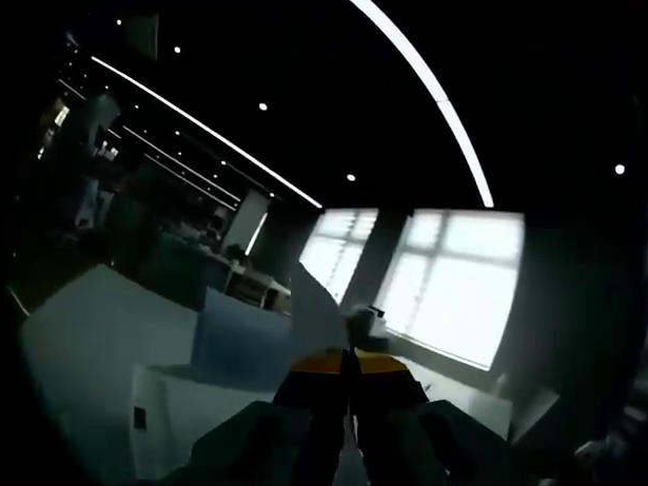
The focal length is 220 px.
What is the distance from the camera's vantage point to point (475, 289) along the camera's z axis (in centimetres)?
201.0

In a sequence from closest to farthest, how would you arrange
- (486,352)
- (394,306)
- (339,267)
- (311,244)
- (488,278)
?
(486,352) < (488,278) < (394,306) < (339,267) < (311,244)

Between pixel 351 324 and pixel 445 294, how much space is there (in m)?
1.181

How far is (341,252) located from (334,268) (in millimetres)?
318

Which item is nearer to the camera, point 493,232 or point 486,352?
point 486,352

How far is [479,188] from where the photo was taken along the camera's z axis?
5.968 feet

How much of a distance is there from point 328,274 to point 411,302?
1.821m

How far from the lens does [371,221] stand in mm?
3812

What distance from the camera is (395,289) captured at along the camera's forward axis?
2.856m

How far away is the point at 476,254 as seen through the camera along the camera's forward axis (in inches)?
85.25

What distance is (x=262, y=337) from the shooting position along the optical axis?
410 millimetres

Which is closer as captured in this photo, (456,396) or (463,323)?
(456,396)

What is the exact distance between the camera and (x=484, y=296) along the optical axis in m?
1.891

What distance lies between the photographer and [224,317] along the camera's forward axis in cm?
37.3

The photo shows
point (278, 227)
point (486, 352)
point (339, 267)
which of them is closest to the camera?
point (486, 352)

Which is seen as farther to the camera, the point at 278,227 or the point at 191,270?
the point at 278,227

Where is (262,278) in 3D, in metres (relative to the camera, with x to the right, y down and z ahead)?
(-0.941, 0.541, 3.316)

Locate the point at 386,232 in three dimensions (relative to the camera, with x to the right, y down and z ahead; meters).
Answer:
(0.963, -0.166, 3.385)

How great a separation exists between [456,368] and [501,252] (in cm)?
136.9

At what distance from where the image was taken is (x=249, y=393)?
298 mm

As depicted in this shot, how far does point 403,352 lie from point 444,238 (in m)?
1.539

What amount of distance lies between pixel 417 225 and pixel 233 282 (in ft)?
9.605

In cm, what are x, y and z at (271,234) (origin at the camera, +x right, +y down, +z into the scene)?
(-148.2, -23.8, 618.3)
